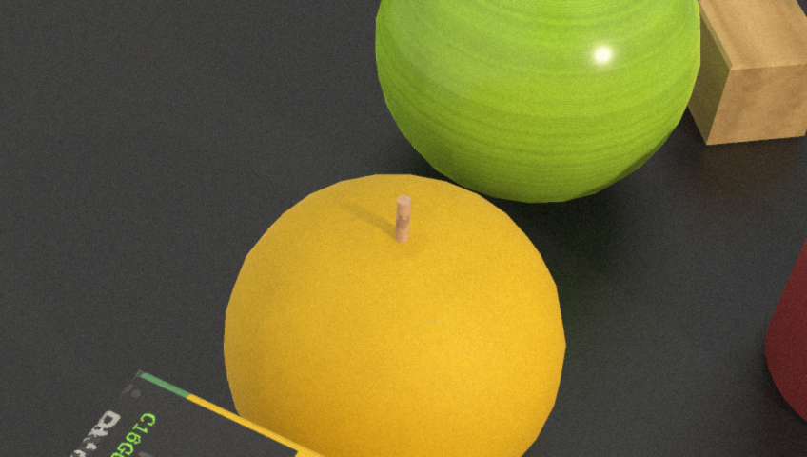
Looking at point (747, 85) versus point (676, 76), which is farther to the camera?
point (747, 85)

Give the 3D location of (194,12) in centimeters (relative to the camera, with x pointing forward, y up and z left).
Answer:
(36.9, 6.4, 6.2)

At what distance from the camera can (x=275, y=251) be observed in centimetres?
23.5

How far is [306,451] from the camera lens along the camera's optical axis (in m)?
0.19

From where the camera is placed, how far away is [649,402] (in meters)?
0.28

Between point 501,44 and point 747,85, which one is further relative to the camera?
point 747,85

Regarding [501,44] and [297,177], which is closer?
[501,44]

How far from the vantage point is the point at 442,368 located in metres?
0.22

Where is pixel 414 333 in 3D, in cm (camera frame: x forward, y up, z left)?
(22.0, -1.9, -0.2)

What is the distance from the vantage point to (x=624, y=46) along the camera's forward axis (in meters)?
0.27

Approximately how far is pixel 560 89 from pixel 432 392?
8.5 cm

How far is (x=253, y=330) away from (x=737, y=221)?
0.15 metres

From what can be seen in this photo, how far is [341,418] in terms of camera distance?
0.22 m

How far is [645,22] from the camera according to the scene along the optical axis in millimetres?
276

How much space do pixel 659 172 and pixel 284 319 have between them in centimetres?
14.3

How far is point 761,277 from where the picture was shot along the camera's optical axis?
1.017 feet

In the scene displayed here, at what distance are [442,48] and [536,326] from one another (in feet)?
0.25
